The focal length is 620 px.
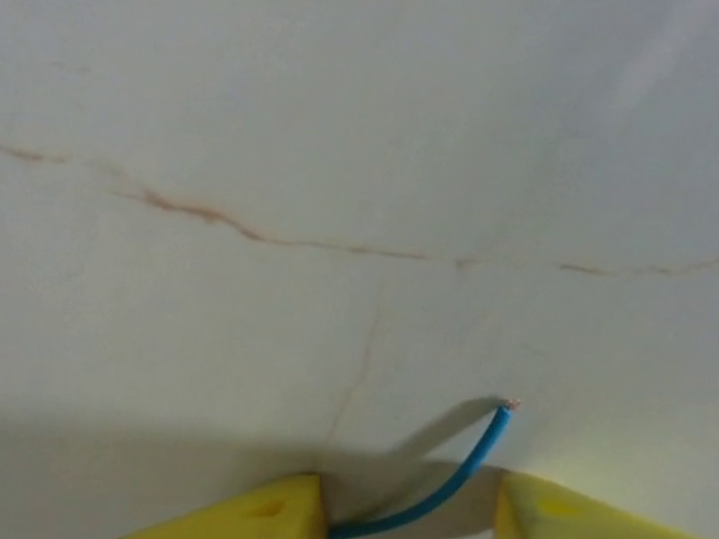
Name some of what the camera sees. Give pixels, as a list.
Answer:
- blue cable (447, 486)

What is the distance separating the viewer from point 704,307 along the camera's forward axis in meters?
0.07

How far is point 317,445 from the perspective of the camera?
0.09 m

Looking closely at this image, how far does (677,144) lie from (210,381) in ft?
0.20

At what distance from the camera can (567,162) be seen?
0.06 meters

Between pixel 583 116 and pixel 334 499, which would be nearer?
pixel 583 116

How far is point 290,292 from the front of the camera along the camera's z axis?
74 mm

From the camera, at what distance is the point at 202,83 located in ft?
0.21

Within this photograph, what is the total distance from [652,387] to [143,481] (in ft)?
0.24

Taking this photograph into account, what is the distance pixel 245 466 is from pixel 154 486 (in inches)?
0.59

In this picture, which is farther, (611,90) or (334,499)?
(334,499)

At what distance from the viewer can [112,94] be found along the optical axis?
0.06 metres

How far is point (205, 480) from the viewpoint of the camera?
0.09 m

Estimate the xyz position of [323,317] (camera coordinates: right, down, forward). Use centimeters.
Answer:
(-0.4, 0.6, 7.5)

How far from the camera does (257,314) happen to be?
0.08m

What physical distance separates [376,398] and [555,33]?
0.160 feet

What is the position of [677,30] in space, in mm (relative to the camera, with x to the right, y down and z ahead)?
(30, -23, 56)
